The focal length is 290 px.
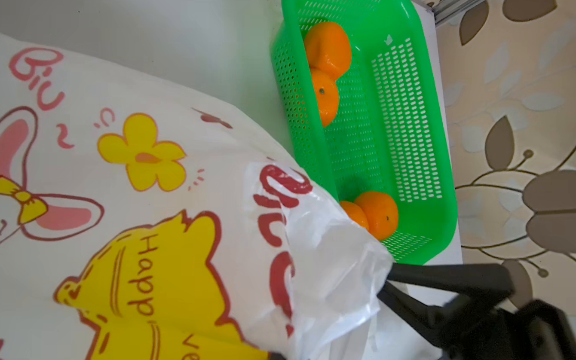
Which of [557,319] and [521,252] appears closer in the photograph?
[557,319]

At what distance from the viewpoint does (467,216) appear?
0.693 metres

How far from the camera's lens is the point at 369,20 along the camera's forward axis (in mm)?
463

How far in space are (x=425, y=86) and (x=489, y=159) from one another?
1.048 feet

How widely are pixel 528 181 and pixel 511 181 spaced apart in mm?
31

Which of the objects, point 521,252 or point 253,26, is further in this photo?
point 521,252

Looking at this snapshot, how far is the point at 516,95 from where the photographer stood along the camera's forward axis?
2.034ft

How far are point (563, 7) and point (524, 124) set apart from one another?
0.203 meters

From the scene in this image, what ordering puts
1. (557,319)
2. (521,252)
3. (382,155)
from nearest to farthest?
(557,319) < (382,155) < (521,252)

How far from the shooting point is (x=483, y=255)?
0.662 metres

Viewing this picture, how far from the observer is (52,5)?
282 millimetres

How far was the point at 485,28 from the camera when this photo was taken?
0.668 m

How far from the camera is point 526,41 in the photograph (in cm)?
60.8

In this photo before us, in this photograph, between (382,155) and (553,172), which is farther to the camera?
(553,172)

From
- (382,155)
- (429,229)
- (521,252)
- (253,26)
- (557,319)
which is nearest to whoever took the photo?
(557,319)

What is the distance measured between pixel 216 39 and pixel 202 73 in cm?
4.9

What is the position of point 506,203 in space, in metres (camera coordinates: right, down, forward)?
(0.481, 0.050, 0.629)

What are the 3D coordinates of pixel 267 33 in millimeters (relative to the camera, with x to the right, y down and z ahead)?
(-29, -191, 420)

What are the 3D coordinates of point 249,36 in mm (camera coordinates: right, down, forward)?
(-52, -179, 402)

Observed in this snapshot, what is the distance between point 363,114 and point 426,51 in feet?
0.419

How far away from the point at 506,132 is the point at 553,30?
188mm

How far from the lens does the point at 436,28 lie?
756 millimetres

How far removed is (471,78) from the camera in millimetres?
690
